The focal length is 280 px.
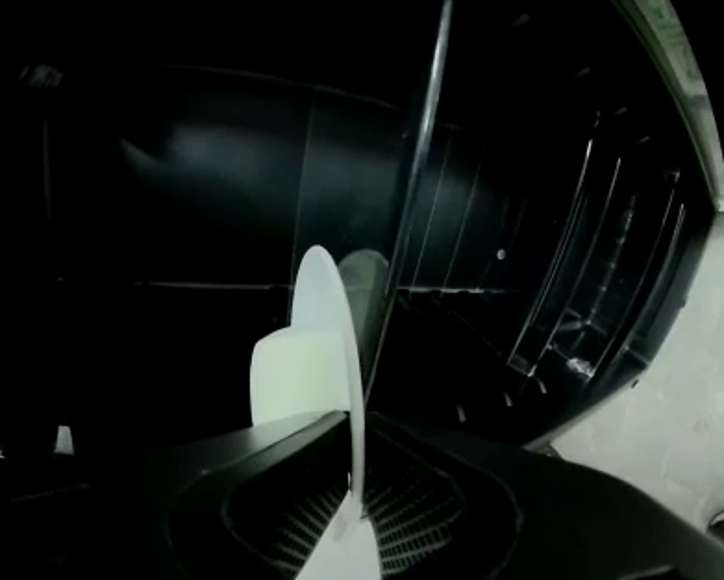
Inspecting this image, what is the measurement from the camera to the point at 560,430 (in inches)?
9.84

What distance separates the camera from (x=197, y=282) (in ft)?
1.138

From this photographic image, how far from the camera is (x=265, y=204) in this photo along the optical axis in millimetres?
334

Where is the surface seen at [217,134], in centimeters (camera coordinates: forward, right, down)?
(27.9, -17.0, -18.3)

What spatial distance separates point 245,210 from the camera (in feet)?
1.080

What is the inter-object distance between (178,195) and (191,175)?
3.1 cm

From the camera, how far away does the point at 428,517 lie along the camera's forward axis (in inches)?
2.66

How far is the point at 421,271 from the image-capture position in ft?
1.519

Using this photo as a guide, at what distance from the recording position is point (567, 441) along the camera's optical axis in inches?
18.68

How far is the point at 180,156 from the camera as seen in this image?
276mm

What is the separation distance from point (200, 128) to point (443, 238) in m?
0.383

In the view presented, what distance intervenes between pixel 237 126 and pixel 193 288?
0.219 metres

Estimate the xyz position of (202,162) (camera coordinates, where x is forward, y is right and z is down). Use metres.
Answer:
(0.288, -0.191, -0.153)

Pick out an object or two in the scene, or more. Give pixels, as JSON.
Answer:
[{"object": "plate", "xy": [323, 340]}]
